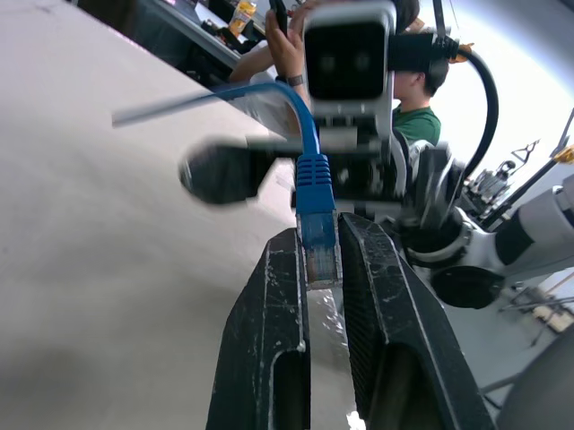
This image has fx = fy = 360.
nearer the camera? the blue plug at (316, 235) or the spot at pixel (371, 282)
=> The spot at pixel (371, 282)
Determine whether the spot at pixel (172, 243) or the spot at pixel (75, 216) is closer to the camera.
=> The spot at pixel (75, 216)
Depth to the spot at pixel (215, 251), please. No need to be exact.
=> 27 cm
Can you tell how much farther the camera is from the spot at pixel (165, 295) than from the spot at pixel (364, 413)? No need to be exact.
=> 14 cm
Need depth of the spot at pixel (566, 245) from the camera. No need to be exact.
=> 28 cm
Distance between the spot at pixel (75, 216) and the blue plug at (316, 235) please
No need to be exact.
=> 18 cm
